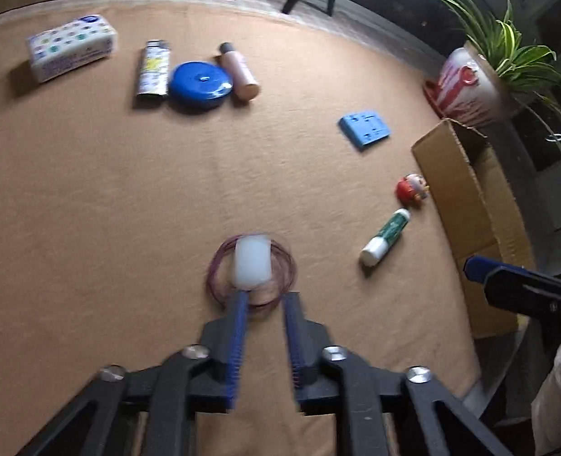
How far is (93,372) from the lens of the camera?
10.8 cm

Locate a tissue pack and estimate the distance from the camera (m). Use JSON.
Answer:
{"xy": [72, 40], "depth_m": 0.137}

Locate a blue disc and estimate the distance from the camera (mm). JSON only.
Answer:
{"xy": [199, 85], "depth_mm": 190}

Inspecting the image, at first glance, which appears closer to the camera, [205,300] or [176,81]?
[205,300]

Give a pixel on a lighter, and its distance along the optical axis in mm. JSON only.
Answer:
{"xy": [153, 67], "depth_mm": 182}

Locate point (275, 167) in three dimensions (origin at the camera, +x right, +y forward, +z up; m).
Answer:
(-0.004, 0.209, 0.046)

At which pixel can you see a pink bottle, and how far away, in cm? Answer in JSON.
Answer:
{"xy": [240, 70], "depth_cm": 21.0}

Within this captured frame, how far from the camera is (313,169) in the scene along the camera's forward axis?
0.741ft

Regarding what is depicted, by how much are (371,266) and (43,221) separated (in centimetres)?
23.5

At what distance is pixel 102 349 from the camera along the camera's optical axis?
115 millimetres

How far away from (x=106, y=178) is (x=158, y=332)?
99mm

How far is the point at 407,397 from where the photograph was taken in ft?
0.198

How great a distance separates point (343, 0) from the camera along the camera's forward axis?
0.473 m

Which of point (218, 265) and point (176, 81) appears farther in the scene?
point (176, 81)

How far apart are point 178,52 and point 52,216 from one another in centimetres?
18.6

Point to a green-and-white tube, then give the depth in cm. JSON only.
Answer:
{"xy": [385, 237], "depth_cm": 21.6}

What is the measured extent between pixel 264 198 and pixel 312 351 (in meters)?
0.129

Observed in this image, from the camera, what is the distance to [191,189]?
0.172 metres

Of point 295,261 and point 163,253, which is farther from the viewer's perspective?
point 295,261

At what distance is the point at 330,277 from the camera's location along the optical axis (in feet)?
0.638

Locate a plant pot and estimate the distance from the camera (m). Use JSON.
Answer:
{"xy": [468, 90], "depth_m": 0.357}

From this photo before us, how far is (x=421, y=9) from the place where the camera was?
523mm

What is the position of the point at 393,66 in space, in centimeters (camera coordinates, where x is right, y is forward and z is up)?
(21.8, 43.4, 30.3)
